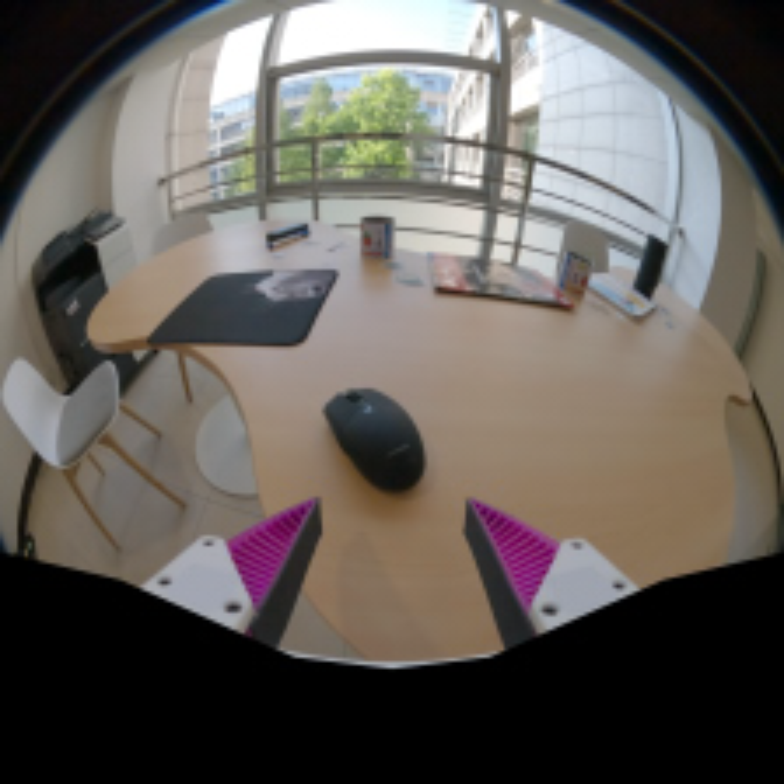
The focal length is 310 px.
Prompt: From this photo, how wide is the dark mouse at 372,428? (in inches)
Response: About 2.3 inches across.

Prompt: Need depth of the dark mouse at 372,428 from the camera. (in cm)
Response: 23.5 centimeters or so.

